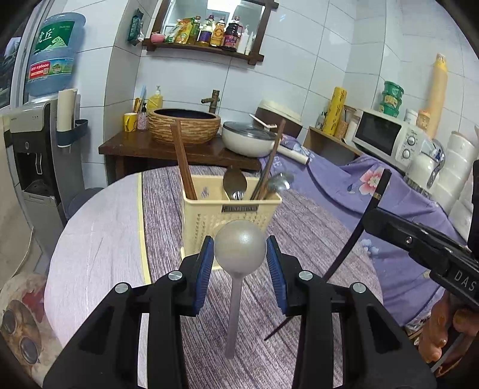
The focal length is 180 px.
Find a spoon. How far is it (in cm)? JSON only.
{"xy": [235, 184], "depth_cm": 28.9}
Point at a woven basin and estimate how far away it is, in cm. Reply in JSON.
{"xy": [200, 127], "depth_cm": 77.8}
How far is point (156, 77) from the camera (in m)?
0.918
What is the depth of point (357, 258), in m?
0.407
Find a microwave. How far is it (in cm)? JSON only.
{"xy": [378, 137], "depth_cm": 79.2}
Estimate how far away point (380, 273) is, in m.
0.511
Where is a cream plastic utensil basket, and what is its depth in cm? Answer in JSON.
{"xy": [205, 215], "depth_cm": 23.7}
